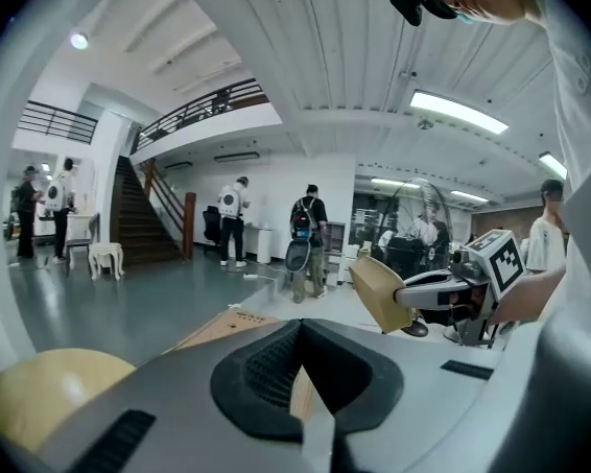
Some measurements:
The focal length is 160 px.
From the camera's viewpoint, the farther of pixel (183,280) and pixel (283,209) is pixel (283,209).
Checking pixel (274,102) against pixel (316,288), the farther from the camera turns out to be pixel (316,288).
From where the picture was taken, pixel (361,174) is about 3.87 m away.
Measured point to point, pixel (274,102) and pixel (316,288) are 2.76 m apart.
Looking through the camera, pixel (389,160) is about 3.25 m away.
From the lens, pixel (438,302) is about 0.15 m away.
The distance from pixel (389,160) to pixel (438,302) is 4.19 m.
